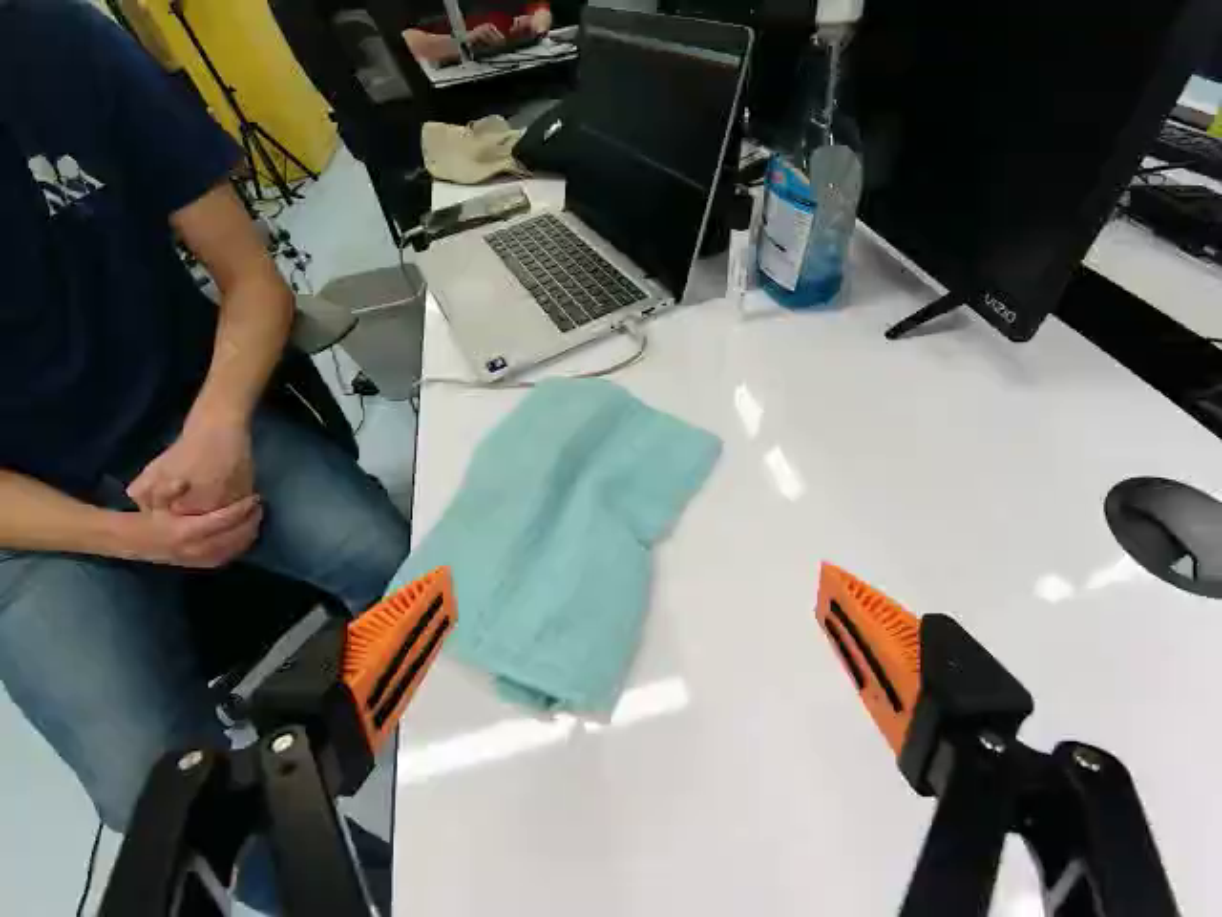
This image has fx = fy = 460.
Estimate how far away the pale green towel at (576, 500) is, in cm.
33.4
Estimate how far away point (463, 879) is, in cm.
21.4
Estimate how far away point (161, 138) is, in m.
0.502
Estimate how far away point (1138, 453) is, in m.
0.321
